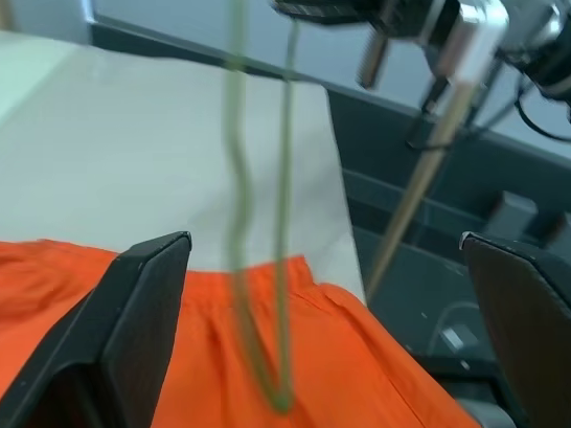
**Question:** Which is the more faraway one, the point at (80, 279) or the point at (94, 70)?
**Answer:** The point at (94, 70).

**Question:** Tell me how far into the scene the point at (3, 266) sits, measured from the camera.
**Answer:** 0.273 meters.

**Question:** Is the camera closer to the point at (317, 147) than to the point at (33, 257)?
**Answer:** No.

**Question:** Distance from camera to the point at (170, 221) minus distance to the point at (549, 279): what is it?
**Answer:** 0.306 meters.

